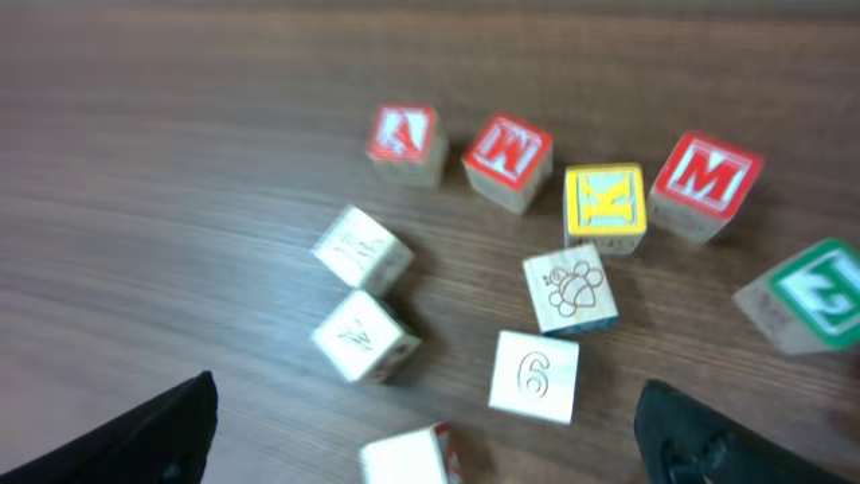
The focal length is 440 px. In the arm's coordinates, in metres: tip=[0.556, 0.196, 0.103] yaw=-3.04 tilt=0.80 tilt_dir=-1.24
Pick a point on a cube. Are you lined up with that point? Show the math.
Cube: pixel (798, 301)
Spot straight below the gripper: (481, 398)
Error right in the picture ≈ 0.117 m
Error up in the picture ≈ 0.032 m
Picture right, in the arm's axes = (cos(yaw), sin(yaw)) = (cos(-3.04), sin(-3.04)) = (-0.995, -0.101)
Picture up, in the arm's axes = (-sin(yaw), cos(yaw)) = (0.101, -0.995)
Move = error right × picture right + error up × picture up = 0.117 × (-0.995, -0.101) + 0.032 × (0.101, -0.995) = (-0.113, -0.044) m
Target = tip + move = (0.556, 0.196) + (-0.113, -0.044) = (0.443, 0.152) m
Length of the move = √((-0.113)² + (-0.044)²) = 0.121 m
Lined up (within 0.02 m)? 0.121 ≥ 0.02, so no
